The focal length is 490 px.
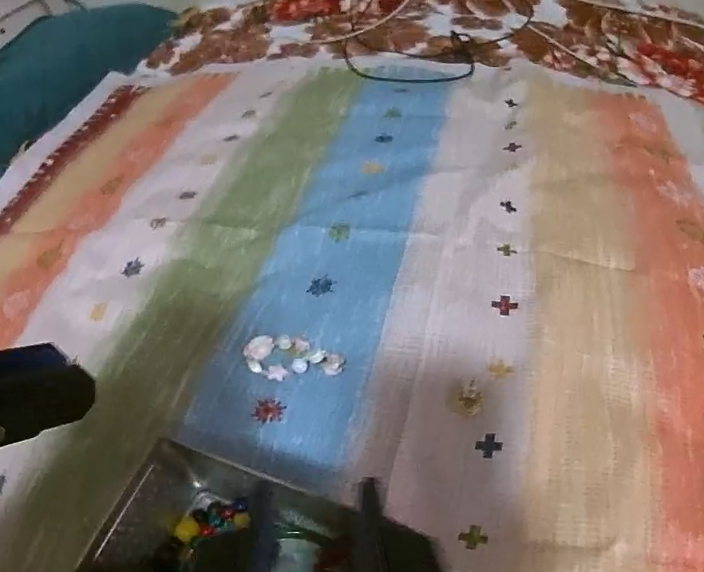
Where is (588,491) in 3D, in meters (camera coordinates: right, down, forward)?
(0.140, 0.112, 0.243)

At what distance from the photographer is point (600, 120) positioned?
544mm

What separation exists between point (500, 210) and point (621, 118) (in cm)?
29.9

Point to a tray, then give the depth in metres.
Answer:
(134,522), 0.212 metres

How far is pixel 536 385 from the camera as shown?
0.977 feet

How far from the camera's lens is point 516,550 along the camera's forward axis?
225 millimetres

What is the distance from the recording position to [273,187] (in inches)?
19.37

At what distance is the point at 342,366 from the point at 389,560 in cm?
24.5

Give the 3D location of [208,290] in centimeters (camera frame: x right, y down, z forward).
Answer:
(-11.8, 0.2, 39.7)

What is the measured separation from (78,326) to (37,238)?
0.665 ft

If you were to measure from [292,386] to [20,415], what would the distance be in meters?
0.222

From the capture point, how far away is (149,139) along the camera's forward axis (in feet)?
2.066

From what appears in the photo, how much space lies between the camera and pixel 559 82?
0.619 m

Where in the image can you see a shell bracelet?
(294, 358)

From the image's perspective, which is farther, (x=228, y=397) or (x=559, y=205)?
(x=559, y=205)

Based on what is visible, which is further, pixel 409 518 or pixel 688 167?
pixel 688 167

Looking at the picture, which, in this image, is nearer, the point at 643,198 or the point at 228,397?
the point at 228,397

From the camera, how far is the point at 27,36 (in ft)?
2.772

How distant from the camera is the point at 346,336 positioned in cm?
34.7

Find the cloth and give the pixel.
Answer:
[605,338]
